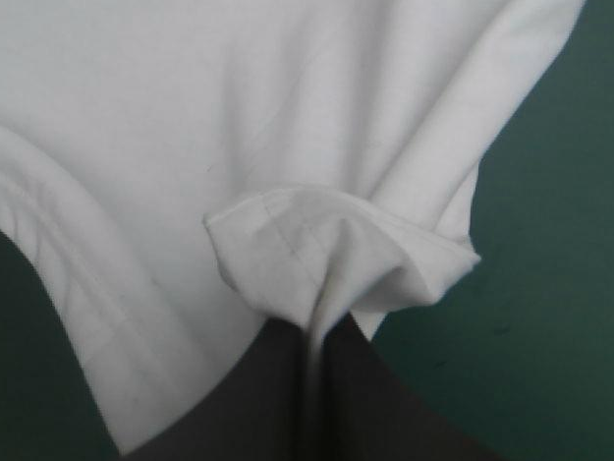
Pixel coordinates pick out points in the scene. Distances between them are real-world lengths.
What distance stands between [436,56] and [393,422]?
0.552 ft

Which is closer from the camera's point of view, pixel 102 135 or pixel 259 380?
pixel 259 380

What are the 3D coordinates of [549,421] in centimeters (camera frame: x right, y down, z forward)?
(10.8, 8.5, 22.4)

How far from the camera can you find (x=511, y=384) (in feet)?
0.736

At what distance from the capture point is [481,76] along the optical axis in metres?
0.189

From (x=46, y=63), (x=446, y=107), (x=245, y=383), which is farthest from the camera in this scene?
(x=46, y=63)

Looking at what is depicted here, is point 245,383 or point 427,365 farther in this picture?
point 427,365

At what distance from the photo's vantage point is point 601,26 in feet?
0.644

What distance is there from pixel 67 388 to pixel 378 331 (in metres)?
0.173

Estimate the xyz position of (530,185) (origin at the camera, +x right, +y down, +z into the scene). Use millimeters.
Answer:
(96, -20, 209)

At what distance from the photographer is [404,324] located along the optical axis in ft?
0.752

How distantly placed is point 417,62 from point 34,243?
19.0 cm

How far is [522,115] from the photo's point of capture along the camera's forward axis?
206mm

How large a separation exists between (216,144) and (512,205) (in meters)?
0.137

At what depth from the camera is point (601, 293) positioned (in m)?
0.211

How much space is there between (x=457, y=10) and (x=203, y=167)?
0.431ft

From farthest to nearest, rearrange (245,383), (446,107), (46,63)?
(46,63), (446,107), (245,383)

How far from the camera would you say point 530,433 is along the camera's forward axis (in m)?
0.227

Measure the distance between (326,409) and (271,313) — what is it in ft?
0.080

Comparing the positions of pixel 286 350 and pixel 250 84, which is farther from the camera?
pixel 250 84

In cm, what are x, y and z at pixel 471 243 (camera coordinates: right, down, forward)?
(7.2, 0.6, 21.5)

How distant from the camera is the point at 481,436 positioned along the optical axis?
23.1 centimetres

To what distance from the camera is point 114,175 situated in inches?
9.24
